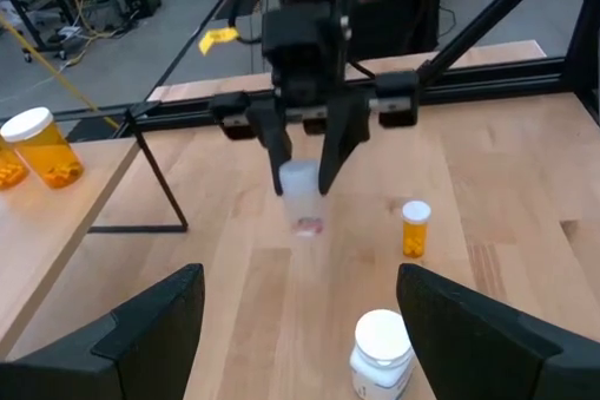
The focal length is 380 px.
Q: hand lined up w/ the bottle to within 2cm? (Y/N)
A: N.
Q: How much further along its pointing direction must the tool tip go to reach the level of the bottle (centimetres)?
A: 19.6cm ahead.
